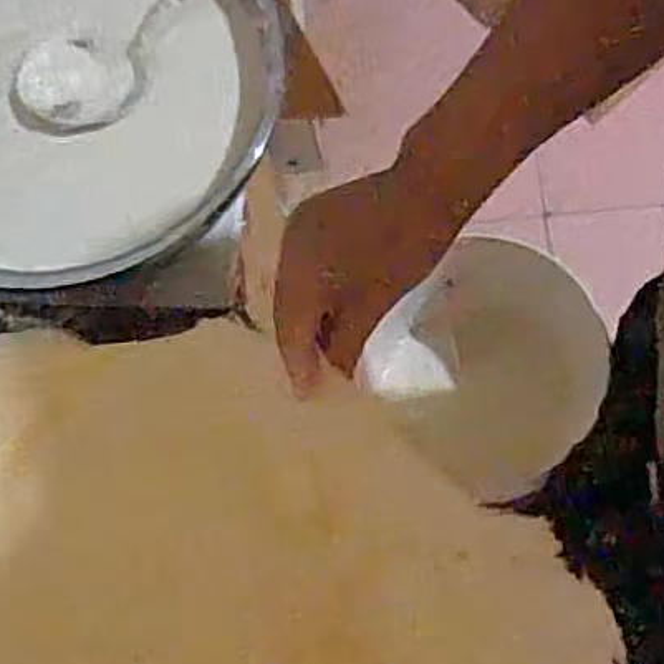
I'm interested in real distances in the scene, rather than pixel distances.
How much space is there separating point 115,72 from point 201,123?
0.088 meters

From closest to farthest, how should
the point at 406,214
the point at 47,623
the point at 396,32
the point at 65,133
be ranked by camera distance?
the point at 406,214, the point at 47,623, the point at 65,133, the point at 396,32

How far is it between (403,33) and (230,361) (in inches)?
34.89

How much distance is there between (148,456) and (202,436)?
0.036 m

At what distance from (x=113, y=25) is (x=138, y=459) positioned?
18.20 inches

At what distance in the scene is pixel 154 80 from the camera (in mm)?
850

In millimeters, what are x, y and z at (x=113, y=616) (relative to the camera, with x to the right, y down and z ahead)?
(-133, 174, 588)

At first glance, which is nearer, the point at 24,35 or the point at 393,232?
the point at 393,232

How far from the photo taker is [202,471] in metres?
0.618

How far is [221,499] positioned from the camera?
61.5cm

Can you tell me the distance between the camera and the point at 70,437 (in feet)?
1.996

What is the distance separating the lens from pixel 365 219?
0.509 m

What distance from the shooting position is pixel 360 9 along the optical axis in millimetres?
1361

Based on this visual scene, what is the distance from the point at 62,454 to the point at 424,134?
12.04 inches

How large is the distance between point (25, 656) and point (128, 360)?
186mm

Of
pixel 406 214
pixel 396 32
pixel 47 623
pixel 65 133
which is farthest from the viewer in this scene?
pixel 396 32

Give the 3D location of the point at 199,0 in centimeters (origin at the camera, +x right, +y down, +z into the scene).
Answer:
(-12.0, -30.3, 85.2)

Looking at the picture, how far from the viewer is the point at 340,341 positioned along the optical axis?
51.8 cm

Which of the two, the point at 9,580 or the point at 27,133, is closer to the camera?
the point at 9,580

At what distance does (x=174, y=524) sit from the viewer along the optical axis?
23.99 inches

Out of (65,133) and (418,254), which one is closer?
(418,254)

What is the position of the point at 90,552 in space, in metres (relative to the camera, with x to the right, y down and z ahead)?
(-0.150, 0.137, 0.599)

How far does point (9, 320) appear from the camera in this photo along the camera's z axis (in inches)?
26.79
